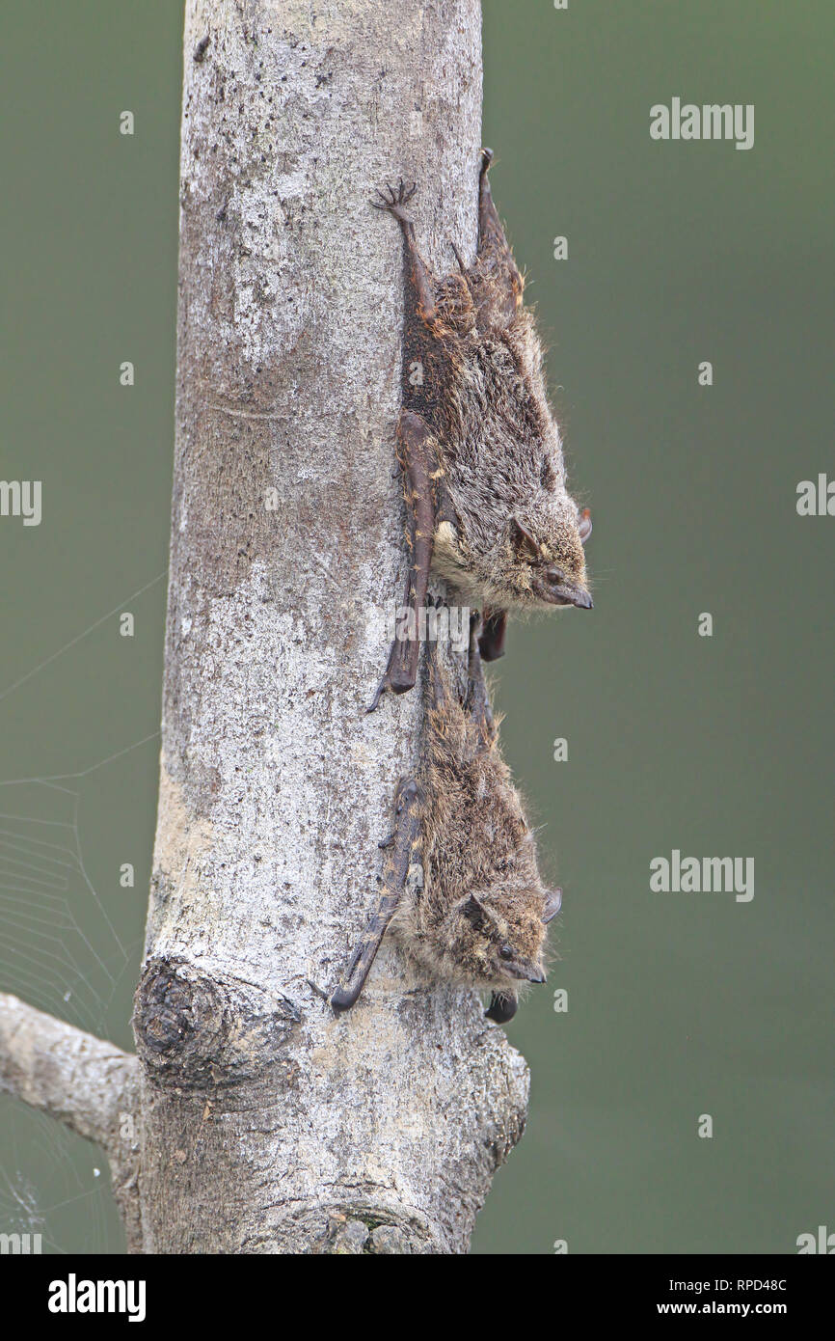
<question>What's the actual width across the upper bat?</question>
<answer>Looks like 2.0 cm.</answer>
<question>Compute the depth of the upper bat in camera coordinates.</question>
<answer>23.3 cm from the camera.</answer>
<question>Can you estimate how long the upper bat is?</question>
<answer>About 6.2 cm, I think.</answer>
